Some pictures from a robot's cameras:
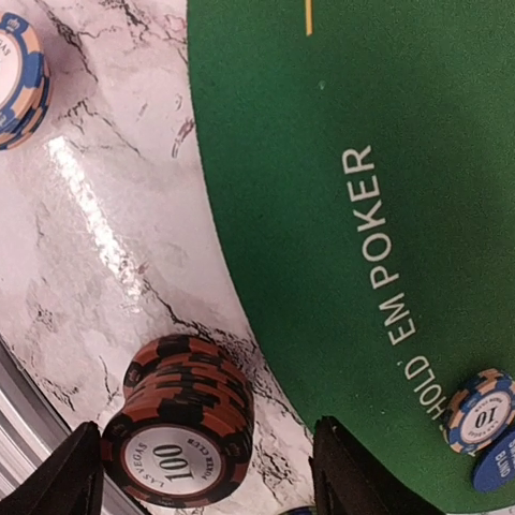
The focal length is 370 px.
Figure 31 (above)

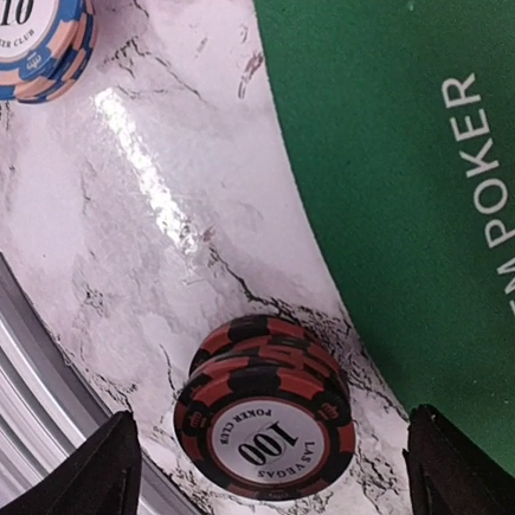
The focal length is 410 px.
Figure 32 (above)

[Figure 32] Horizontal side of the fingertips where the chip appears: left
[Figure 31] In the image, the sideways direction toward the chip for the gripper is right.
